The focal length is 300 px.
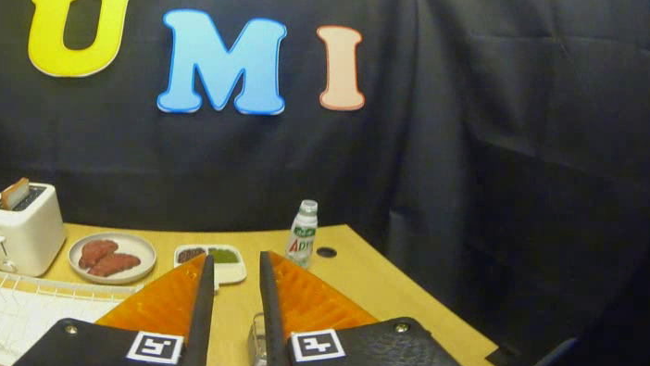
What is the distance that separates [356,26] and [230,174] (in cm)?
66.8

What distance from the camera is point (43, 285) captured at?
0.359m

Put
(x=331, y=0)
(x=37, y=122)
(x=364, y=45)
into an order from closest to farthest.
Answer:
1. (x=37, y=122)
2. (x=331, y=0)
3. (x=364, y=45)

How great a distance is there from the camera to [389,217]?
1118 millimetres

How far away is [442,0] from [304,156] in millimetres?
827

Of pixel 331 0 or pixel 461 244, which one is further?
pixel 461 244

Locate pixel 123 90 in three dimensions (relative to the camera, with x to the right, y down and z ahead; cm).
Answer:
(-47.5, -24.7, 57.5)

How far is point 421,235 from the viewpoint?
1024 mm

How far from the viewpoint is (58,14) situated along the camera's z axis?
0.413 meters

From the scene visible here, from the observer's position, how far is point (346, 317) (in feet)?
0.322

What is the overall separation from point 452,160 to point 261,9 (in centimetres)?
78.8

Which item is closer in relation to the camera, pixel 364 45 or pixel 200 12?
pixel 200 12

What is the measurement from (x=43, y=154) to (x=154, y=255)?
0.413 meters

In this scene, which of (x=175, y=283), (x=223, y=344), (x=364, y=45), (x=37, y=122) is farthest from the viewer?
(x=364, y=45)

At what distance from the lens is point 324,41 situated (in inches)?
32.20

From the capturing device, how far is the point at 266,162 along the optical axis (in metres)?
0.826

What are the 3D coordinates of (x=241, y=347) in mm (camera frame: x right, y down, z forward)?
(-108, 314, 414)

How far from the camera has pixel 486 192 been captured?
0.863 metres

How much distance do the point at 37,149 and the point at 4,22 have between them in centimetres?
43.5

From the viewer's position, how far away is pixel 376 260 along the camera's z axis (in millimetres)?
768

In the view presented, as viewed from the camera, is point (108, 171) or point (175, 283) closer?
point (175, 283)

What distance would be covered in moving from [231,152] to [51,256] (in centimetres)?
54.2

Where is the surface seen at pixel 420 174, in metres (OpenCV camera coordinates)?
(0.336, -0.022, 1.022)
